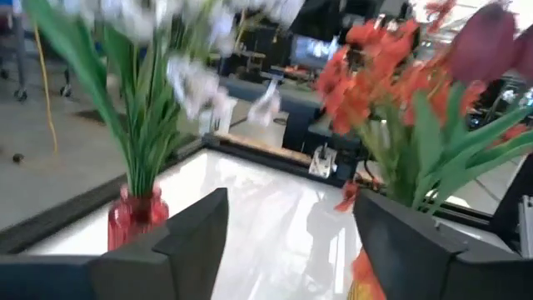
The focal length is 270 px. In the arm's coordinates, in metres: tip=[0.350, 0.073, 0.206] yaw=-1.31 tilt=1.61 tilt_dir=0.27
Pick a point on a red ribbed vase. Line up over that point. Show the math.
Red ribbed vase: pixel (137, 213)
Where the gripper would land: below the picture
Offset right in the picture ≈ -0.106 m
Offset up in the picture ≈ 0.106 m
Picture right, in the arm's axes = (cos(yaw), sin(yaw)) = (cos(-1.31), sin(-1.31)) = (0.258, -0.966)
Picture up, in the arm's axes = (-sin(yaw), cos(yaw)) = (0.966, 0.258)
Move = offset right * picture right + offset up * picture up = -0.106 * (0.258, -0.966) + 0.106 * (0.966, 0.258) = (0.075, 0.130) m
New position = tip + move = (0.350, 0.073) + (0.075, 0.130) = (0.425, 0.203) m
Distance to move = sqrt(0.075^2 + 0.130^2) = 0.150 m
Lined up already (within 0.02 m)? 0.150 >= 0.02, so no
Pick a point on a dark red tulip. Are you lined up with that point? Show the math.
Dark red tulip: pixel (481, 49)
Where the gripper would land: below the picture
Offset right in the picture ≈ 0.100 m
Offset up in the picture ≈ 0.073 m
Picture right, in the arm's axes = (cos(yaw), sin(yaw)) = (cos(-1.31), sin(-1.31)) = (0.258, -0.966)
Picture up, in the arm's axes = (-sin(yaw), cos(yaw)) = (0.966, 0.258)
Move = offset right * picture right + offset up * picture up = 0.100 * (0.258, -0.966) + 0.073 * (0.966, 0.258) = (0.096, -0.078) m
New position = tip + move = (0.350, 0.073) + (0.096, -0.078) = (0.446, -0.005) m
Distance to move = sqrt(0.096^2 + (-0.078)^2) = 0.124 m
Lined up (within 0.02 m)? 0.124 >= 0.02, so no
